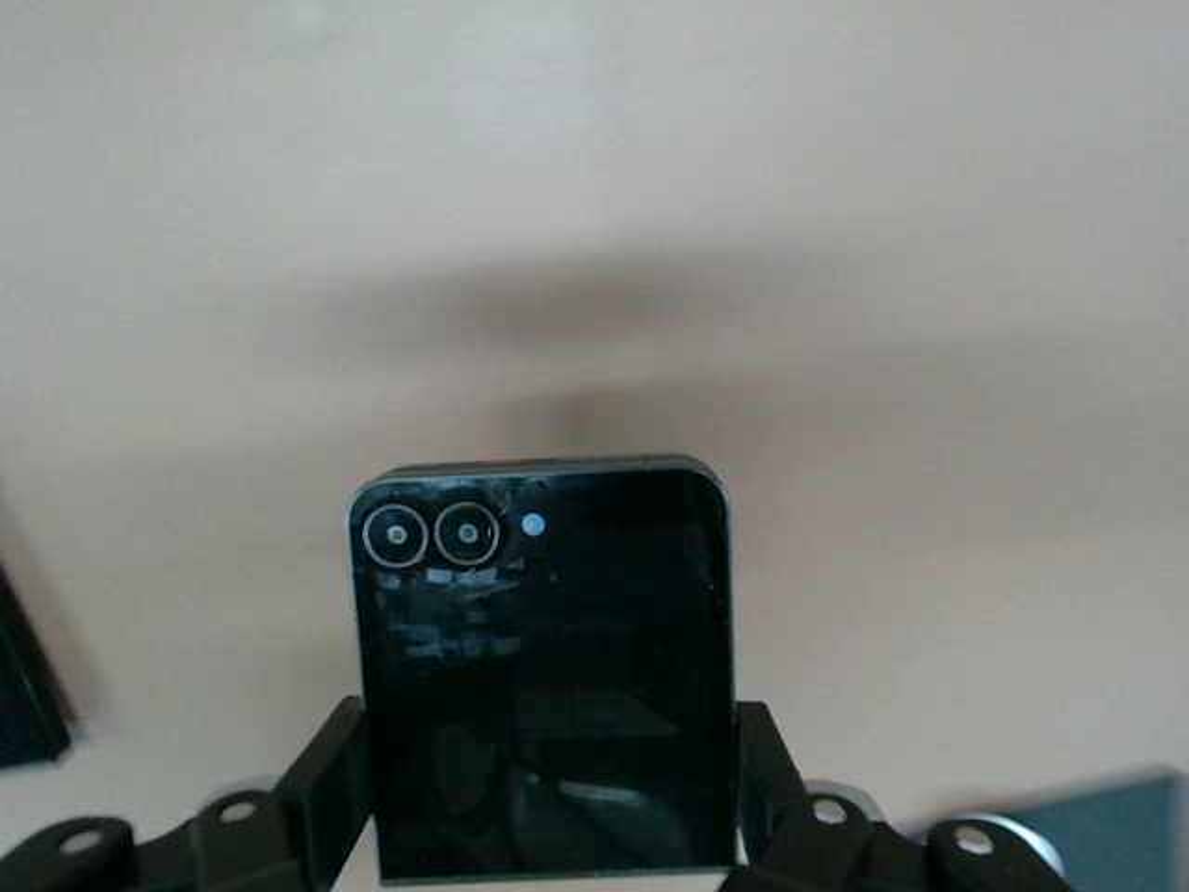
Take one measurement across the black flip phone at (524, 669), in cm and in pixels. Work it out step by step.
Physical size ≈ 7.3 cm
Opposite edges: (363, 676), (731, 661)
Size in the image = √((731 − 363)² + (676 − 661)²) = 368 px
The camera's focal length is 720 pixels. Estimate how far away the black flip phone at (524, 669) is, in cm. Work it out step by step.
Depth = focal length × physical size ÷ size in the image = 720 × 7.3 ÷ 368 = 14.3 cm
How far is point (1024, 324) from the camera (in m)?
0.275
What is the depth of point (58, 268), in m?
0.249
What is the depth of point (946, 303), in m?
0.270
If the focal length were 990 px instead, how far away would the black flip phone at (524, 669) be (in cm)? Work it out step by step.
Depth = focal length × physical size ÷ size in the image = 990 × 7.3 ÷ 368 = 19.6 cm
